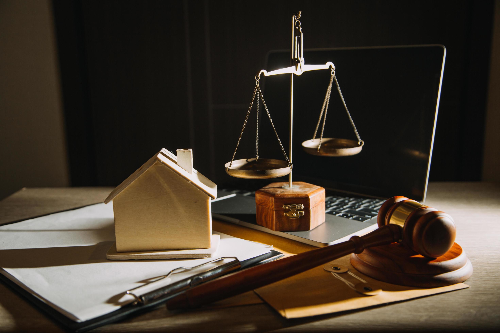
Prompt: Estimate the wooden house model's real width, not how big it looks in the image. Tell me briefly.
Response: Close to 0.103 meters.

Prompt: I'm trying to figure out if the wooden house model or the laptop keyboard seen at (337, 206) is closer to the camera. Which? Tell me briefly.
Response: Should be the wooden house model.

Prompt: camera to the paper envelope distance pls
Tell me briefly.
Response: Depth: 0.450 meters.

